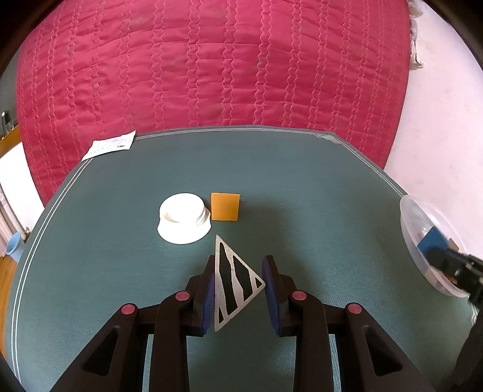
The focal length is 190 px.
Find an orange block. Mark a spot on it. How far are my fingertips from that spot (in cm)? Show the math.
Where the fingertips would meet: pixel (242, 261), depth ≈ 13.1 cm
Orange block: pixel (225, 207), depth ≈ 20.3 cm
Ahead = object depth - fingertip depth = 20.3 - 13.1 = 7.2 cm
Right of the fingertips ≈ -1.9 cm
Down from the fingertips ≈ -4.2 cm
Total distance = √(ahead² + right² + down²) = √(7.2² + (-1.9)² + (-4.2)²) = 8.5 cm
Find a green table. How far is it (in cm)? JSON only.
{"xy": [302, 187], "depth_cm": 28.5}
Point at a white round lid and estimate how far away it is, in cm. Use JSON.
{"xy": [183, 219], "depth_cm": 18.4}
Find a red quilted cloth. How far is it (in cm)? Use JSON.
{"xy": [211, 66], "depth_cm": 39.2}
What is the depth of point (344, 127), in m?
0.597
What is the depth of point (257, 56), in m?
0.393
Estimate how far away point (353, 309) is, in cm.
6.4
